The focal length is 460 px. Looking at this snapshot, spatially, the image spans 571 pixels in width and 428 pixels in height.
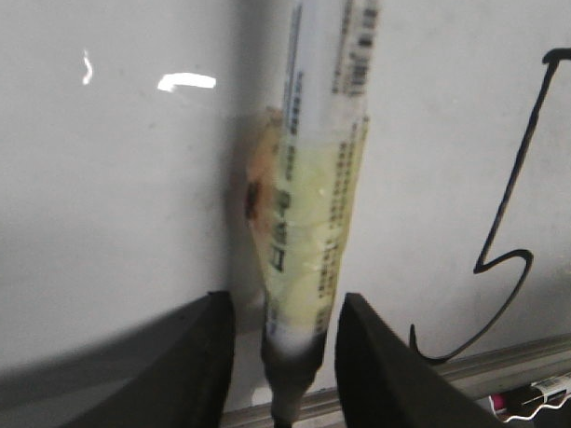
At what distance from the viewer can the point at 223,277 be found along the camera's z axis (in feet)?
0.40

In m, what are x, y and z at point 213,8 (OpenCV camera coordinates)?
(-0.015, -0.043, 0.096)

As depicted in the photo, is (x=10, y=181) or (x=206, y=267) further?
(x=206, y=267)

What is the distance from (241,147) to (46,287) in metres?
0.05

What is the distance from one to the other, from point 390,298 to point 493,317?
59mm

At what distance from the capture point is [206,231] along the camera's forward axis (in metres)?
0.12

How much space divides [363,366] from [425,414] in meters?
0.04

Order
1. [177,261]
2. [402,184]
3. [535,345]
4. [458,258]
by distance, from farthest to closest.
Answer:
1. [535,345]
2. [458,258]
3. [402,184]
4. [177,261]

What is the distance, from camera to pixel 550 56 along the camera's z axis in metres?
0.14

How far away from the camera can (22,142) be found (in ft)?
0.30

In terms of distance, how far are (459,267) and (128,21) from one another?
0.14 m

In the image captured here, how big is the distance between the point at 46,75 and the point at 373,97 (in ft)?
0.26

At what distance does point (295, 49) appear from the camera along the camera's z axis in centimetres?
8.4

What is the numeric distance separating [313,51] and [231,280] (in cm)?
6.6

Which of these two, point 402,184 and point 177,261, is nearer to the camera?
point 177,261

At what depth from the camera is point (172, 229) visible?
0.11m

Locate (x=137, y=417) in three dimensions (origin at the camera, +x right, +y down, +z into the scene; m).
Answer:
(-0.021, 0.029, 0.068)

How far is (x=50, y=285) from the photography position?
0.345ft

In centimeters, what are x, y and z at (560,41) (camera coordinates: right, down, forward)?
(8.6, -5.4, 14.3)

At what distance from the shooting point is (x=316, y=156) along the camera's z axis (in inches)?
3.53

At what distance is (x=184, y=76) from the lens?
3.89 inches

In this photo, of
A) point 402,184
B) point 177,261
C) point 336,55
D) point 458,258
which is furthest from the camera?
point 458,258
